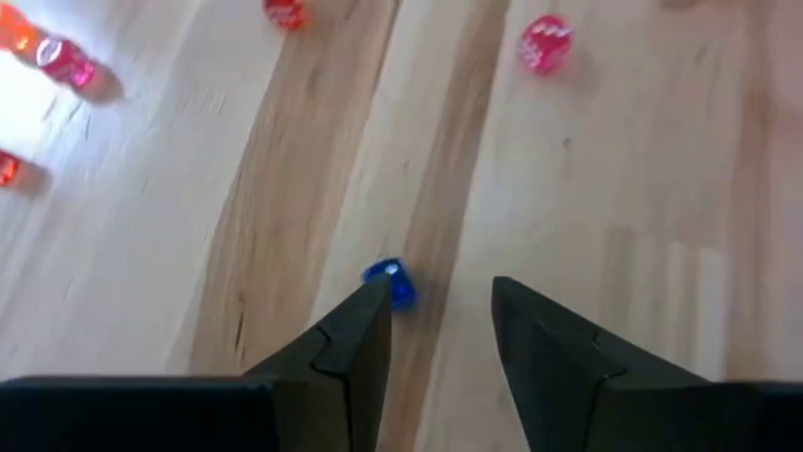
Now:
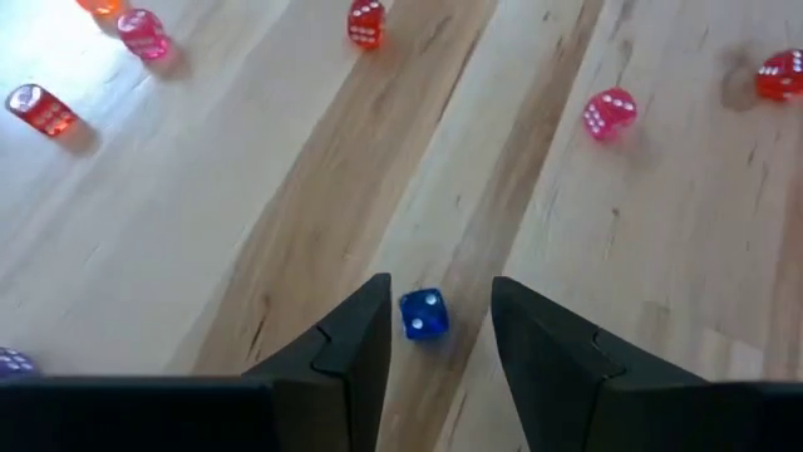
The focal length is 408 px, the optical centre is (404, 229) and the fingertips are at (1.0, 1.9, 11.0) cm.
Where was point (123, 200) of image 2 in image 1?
[87, 231]
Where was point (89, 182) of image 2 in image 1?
[50, 220]
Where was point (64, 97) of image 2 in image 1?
[3, 144]
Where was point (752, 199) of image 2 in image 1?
[704, 100]
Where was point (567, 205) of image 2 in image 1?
[517, 144]
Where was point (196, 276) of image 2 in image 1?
[171, 289]
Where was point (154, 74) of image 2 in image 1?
[87, 101]
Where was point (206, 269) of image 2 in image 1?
[179, 280]
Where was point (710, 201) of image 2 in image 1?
[661, 111]
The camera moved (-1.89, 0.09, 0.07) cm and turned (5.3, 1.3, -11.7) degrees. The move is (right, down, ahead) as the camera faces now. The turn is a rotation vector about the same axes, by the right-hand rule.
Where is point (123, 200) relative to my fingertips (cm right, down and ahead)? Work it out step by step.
Match in image 1: (87, 231)
Lens distortion: small
With the camera's turn undone = (87, 231) rotated by (-5.3, -1.3, 11.7) degrees = (75, 203)
Disparity in x = 75 − 123 = -48 px
Pixels from centre = 75 − 404 = -329 px
Depth = (focal length × move right − pixels from centre × move ahead) / disparity = (408 × (-1.89) − (-329) × 0.07) / (-48) = (-771.12 − (-23.03)) / (-48) = -748.09 / (-48) = 15.6 cm
Right of the camera ≈ -10.9 cm
Down from the camera ≈ -1.1 cm
Offset = (right, down, depth) − fingertips = (-10.9, -1.1, 15.6) − (1.0, 1.9, 11.0) = (-11.9, -3.0, 4.6) cm
Between the fingers? no
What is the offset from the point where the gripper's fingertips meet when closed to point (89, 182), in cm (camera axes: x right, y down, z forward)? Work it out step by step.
Match in image 1: (50, 220)
Lens distortion: small
With the camera's turn undone = (50, 220) rotated by (-5.3, -1.3, 11.7) degrees = (41, 184)
Disparity in x = 41 − 89 = -48 px
Pixels from centre = 41 − 404 = -363 px
Depth = (focal length × move right − pixels from centre × move ahead) / disparity = (408 × (-1.89) − (-363) × 0.07) / (-48) = (-771.12 − (-25.41)) / (-48) = -745.71 / (-48) = 15.5 cm
Right of the camera = (x − centre x) × depth / focal length = (89 − 404) × 15.5 / 408 = -12.0 cm
Down from the camera = (y − centre y) × depth / focal length = (182 − 229) × 15.5 / 408 = -1.8 cm
Offset = (right, down, depth) − fingertips = (-12.0, -1.8, 15.5) − (1.0, 1.9, 11.0) = (-13.0, -3.7, 4.5) cm
Between the fingers? no
